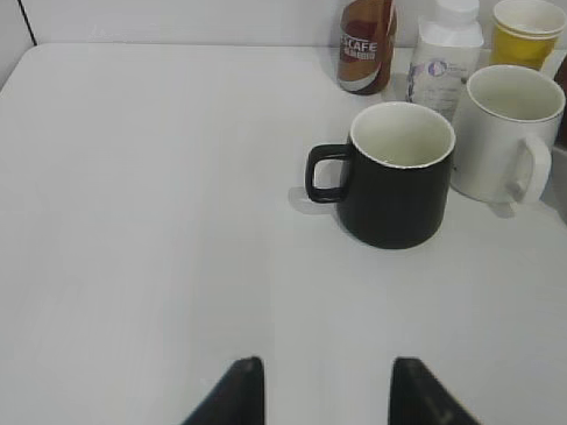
Approach-axis distance from fingertips to the white mug located at (x=494, y=164), please. Reply in plain English.
36.7 cm in the pointing direction.

left or right of the gripper, the white mug located at (x=494, y=164)? Reply in plain English.
It's right for the white mug located at (x=494, y=164).

